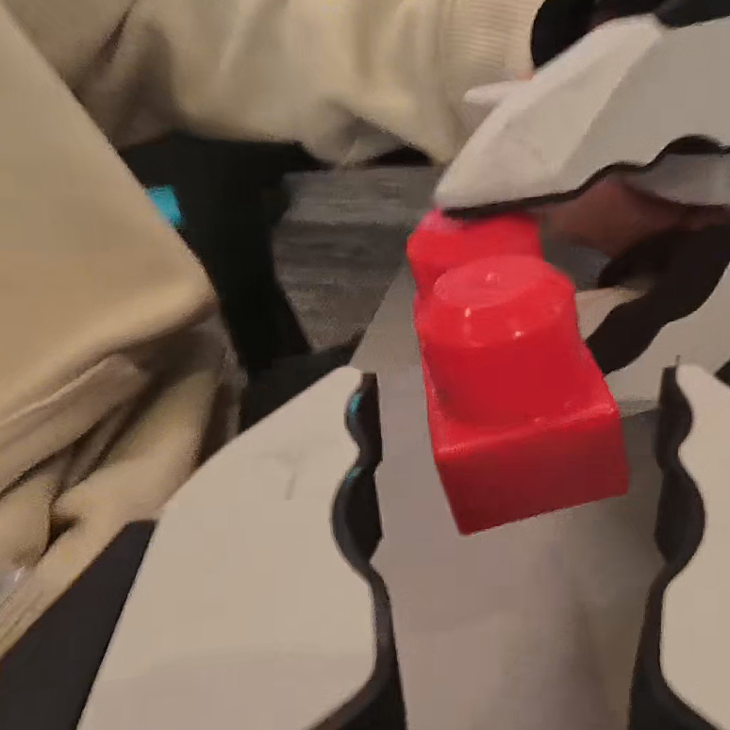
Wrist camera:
- Is pixel (698, 299) nearer to the camera than pixel (637, 28), or the other way round? Return JSON.
- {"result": "pixel (637, 28)"}
- Is pixel (721, 206) nearer to the camera than pixel (487, 17), or the other way round? Return JSON.
- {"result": "pixel (721, 206)"}
- Is pixel (660, 141) nearer to the camera than pixel (43, 356), or the other way round? Return JSON.
- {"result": "pixel (660, 141)"}
- How far does pixel (458, 300) lie from the point of view of this shot? (in m) Return JSON.
- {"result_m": 0.113}
- How distant is pixel (458, 300) from pixel (43, 356)? (in m) Return JSON.
- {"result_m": 0.235}
